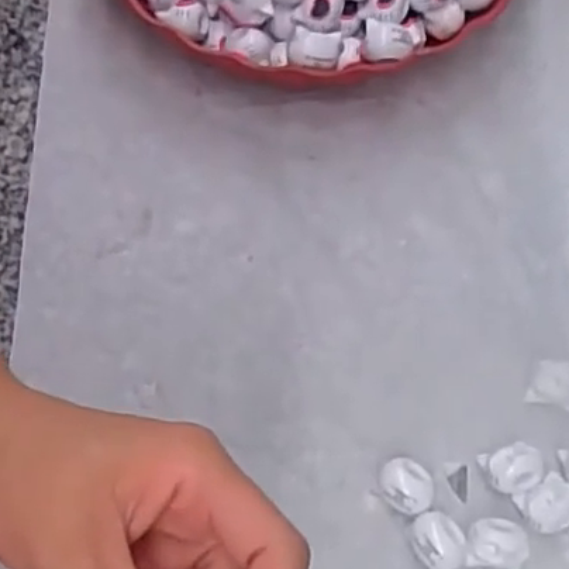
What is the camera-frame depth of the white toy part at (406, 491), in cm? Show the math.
Edge pixels: (406, 457), (406, 517)
True size across the view: about 2.7 cm
Size in pixels = 517 - 457 = 60 px
Focal length: about 870 px
Distance from the camera = focal length * true size / size in pixels = 870 * 2.7 / 60 = 39.1 cm
